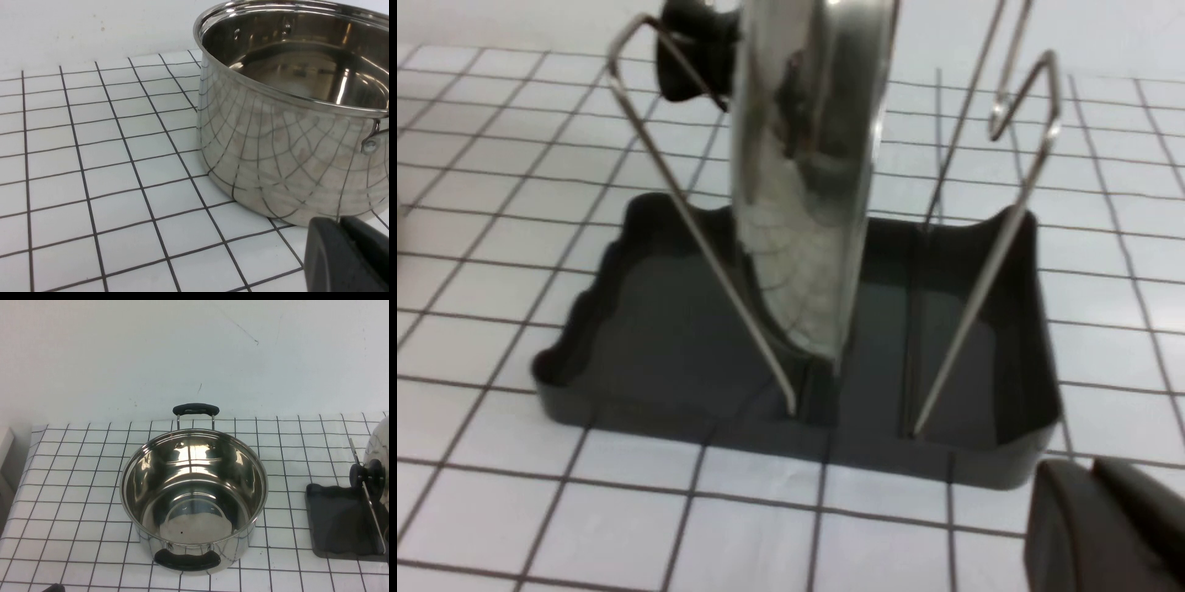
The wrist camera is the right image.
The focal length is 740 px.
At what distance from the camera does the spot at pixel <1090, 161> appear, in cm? 48.3 centimeters
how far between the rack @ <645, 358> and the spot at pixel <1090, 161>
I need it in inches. 12.5 inches
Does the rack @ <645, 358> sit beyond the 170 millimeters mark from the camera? Yes
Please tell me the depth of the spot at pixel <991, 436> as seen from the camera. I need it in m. 0.317 meters
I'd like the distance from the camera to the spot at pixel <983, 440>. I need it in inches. 12.4 inches
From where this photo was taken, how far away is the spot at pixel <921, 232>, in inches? 15.4 inches
